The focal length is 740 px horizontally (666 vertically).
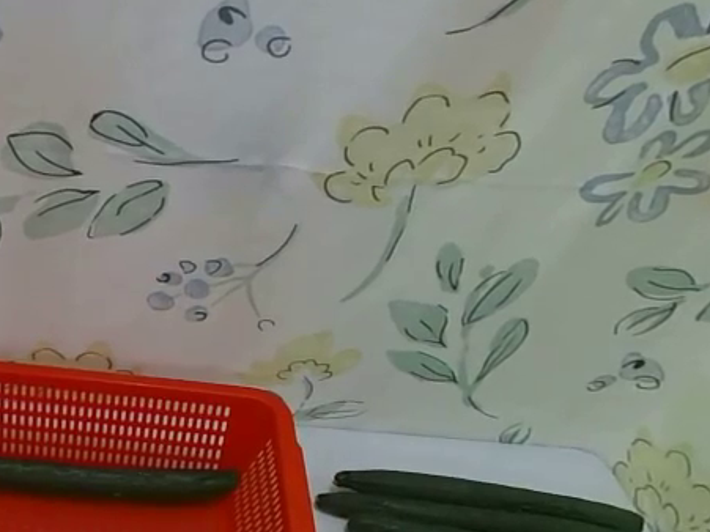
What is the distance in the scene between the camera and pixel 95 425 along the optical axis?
2.005 ft

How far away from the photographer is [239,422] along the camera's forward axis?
626 mm

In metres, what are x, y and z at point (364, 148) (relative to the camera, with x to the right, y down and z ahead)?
(0.005, -0.093, 0.557)

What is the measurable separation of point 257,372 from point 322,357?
61 mm

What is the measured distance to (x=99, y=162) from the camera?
521 millimetres

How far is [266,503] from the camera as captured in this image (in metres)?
0.58

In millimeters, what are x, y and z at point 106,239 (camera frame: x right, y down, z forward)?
(-194, -26, 568)

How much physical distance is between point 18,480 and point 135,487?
0.10 m

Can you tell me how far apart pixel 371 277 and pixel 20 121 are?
31.1 centimetres

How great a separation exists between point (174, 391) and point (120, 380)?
0.05 metres

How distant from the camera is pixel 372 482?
0.68 meters

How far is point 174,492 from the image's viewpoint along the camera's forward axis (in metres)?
0.60

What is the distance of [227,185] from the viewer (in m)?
0.56

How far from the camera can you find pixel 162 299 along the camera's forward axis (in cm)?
60.9

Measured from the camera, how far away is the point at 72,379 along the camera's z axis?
0.59m

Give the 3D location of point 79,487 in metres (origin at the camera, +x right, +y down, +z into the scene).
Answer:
(-0.224, 0.208, 0.577)
